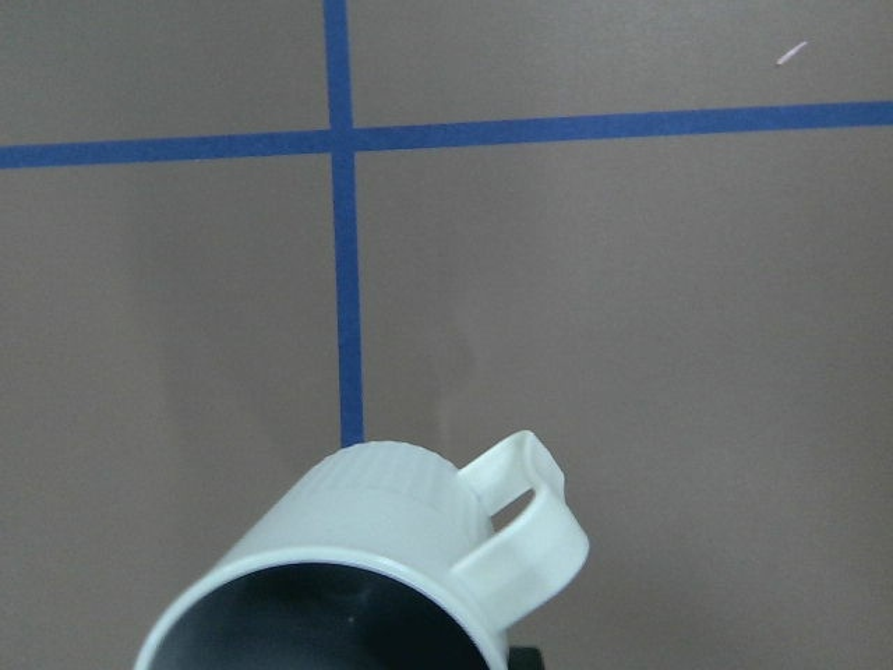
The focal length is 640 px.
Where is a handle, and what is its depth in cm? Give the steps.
Location: (528, 561)
Opposite edges: (454, 569), (563, 493)
Span in pixels = sqrt((563 - 454)^2 + (569 - 493)^2) = 133 px
True span: about 3.1 cm
Depth = focal length * true span / span in pixels = 640 * 3.1 / 133 = 14.9 cm
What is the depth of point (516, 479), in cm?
20.0
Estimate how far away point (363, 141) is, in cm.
27.5
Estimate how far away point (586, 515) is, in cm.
27.4
